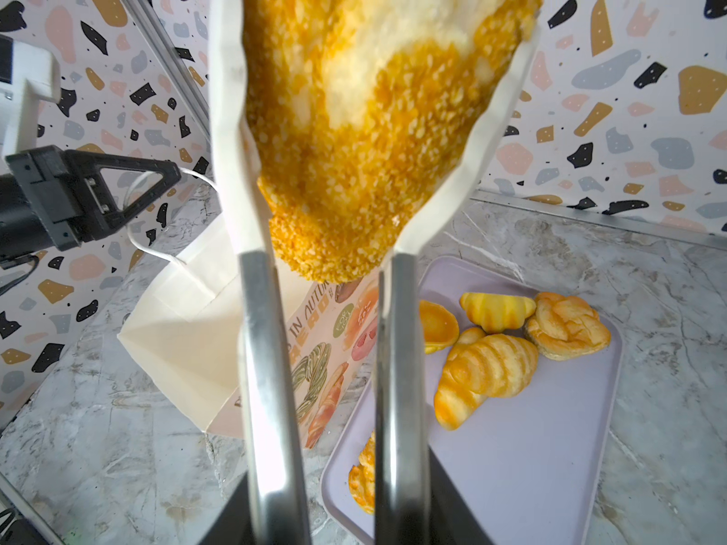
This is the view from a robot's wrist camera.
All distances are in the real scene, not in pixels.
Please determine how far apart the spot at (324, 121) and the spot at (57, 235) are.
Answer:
24.5 cm
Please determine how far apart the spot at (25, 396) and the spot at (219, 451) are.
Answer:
46.3 cm
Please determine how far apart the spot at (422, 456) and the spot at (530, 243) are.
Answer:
53.4 cm
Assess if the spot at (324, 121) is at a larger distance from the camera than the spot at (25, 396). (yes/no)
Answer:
No
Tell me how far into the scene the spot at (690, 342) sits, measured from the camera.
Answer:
42.1 cm
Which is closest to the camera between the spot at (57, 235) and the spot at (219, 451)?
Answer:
The spot at (57, 235)
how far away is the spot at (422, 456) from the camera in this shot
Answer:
6.1 cm
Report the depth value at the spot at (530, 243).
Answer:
52.1 cm
